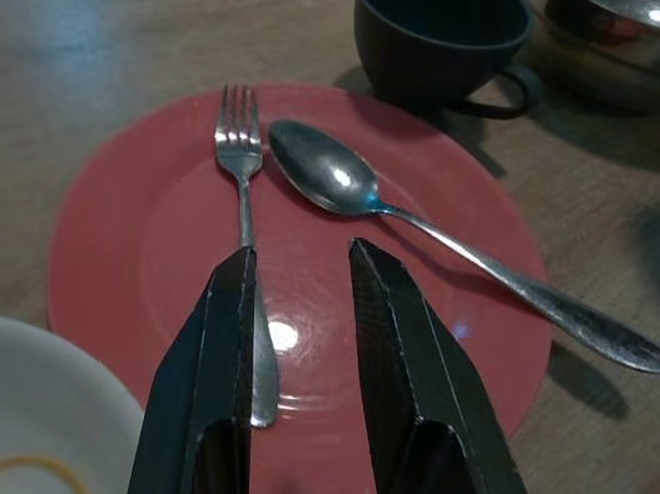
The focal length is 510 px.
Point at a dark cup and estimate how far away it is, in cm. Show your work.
Location: (413, 63)
Opposite edges: (354, 32), (523, 41)
Apparent span = √((523 - 354)² + (41 - 32)²) = 169 px
Physical span ≈ 8.8 cm
Distance = focal length × physical span / apparent span = 510 × 8.8 / 169 = 26.6 cm
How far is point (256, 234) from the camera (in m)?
0.245
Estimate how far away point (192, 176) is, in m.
0.263
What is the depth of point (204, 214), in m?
0.249
